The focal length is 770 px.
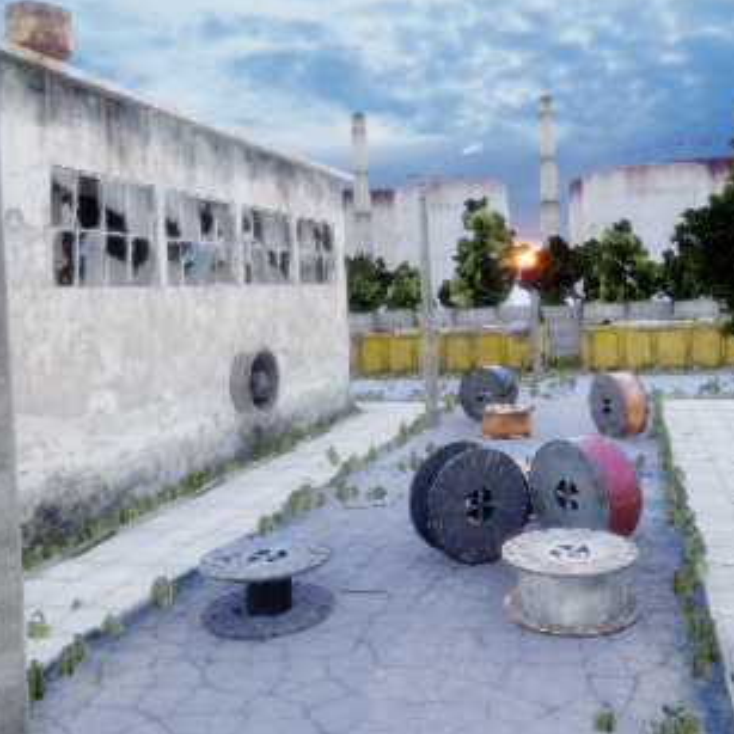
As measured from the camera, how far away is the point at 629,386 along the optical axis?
2371 centimetres

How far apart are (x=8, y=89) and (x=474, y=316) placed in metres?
39.7

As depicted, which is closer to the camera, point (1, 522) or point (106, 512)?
point (1, 522)

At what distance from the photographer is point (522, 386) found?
38.6m

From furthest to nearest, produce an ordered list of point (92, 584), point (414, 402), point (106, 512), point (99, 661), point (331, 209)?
point (414, 402) > point (331, 209) > point (106, 512) > point (92, 584) > point (99, 661)

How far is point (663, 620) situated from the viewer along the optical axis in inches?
446

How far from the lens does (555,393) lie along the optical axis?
35195mm

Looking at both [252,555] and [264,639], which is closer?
[264,639]

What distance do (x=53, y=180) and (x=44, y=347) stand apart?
6.37m

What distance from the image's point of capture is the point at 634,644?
421 inches

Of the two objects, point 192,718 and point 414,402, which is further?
point 414,402

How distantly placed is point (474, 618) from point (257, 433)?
46.7 feet

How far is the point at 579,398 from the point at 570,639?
929 inches

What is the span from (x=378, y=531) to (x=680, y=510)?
6180 mm

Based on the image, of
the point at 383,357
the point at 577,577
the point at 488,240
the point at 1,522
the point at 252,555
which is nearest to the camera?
the point at 1,522

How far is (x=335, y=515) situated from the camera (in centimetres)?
1806

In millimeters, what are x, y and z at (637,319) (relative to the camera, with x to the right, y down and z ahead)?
(16522, -2979, 44943)

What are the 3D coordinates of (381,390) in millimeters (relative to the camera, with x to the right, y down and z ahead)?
(896, 1023, 38472)

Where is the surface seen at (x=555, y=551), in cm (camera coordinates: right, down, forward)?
(300, 282, 1209)

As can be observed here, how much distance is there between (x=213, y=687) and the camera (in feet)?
35.0

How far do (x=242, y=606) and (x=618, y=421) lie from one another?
48.5 feet

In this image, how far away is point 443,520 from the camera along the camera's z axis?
13.9 m

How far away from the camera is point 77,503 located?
17.6 meters
